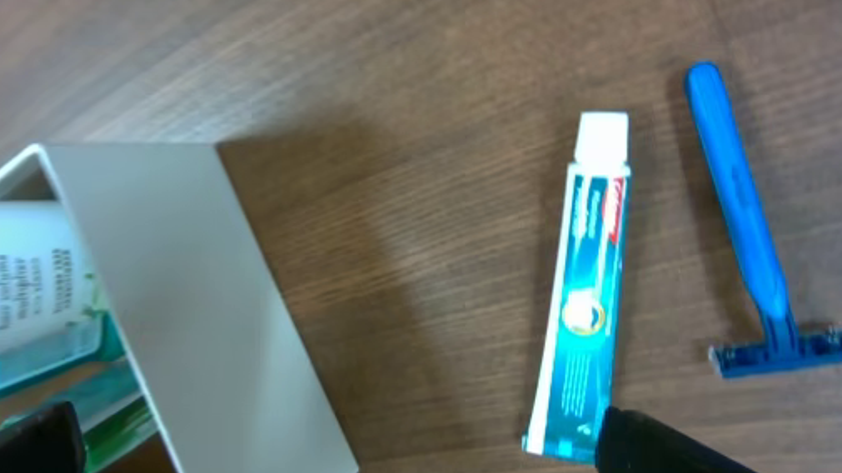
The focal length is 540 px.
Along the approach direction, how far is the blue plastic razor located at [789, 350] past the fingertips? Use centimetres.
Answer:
Around 8 centimetres
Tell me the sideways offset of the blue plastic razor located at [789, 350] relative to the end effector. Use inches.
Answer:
6 inches right
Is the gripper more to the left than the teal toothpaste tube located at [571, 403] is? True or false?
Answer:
True
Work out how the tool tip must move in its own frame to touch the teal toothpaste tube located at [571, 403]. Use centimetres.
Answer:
9 centimetres right; 8 centimetres down; 10 centimetres forward
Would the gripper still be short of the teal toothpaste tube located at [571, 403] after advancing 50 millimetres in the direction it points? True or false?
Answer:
True
